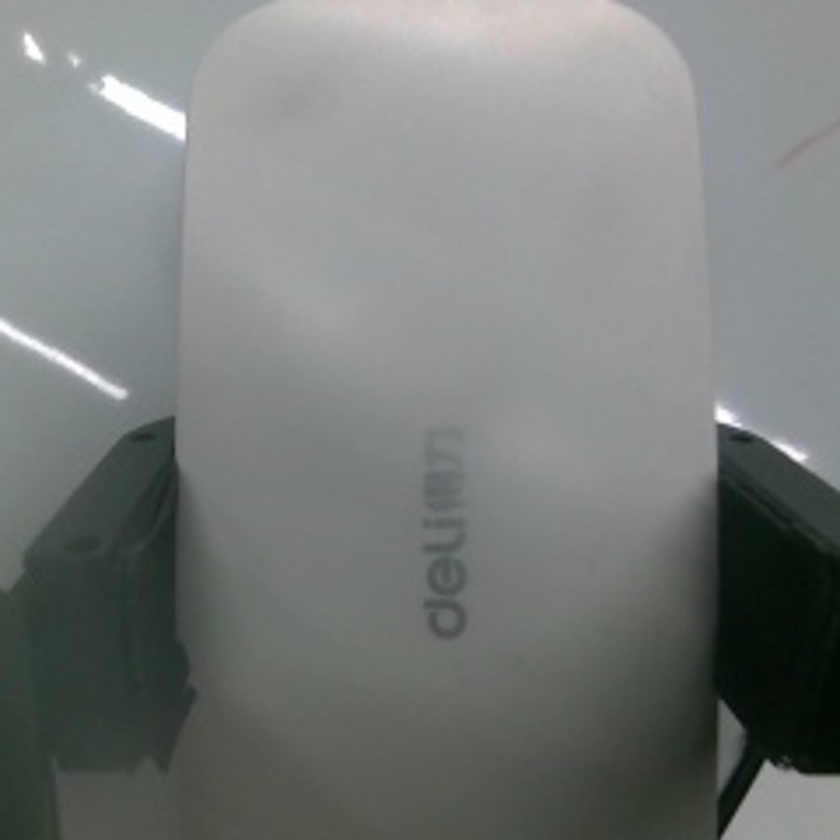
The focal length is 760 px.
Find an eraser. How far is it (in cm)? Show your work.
Position in the image: (435, 435)
Edges: (180, 419), (708, 419)
Apparent size = 708 - 180 = 528 px
Real size ≈ 5.8 cm
Depth = focal length * real size / apparent size = 760 * 5.8 / 528 = 8.3 cm
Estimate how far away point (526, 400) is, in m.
0.082
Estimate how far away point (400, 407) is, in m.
0.082
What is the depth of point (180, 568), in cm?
8.4
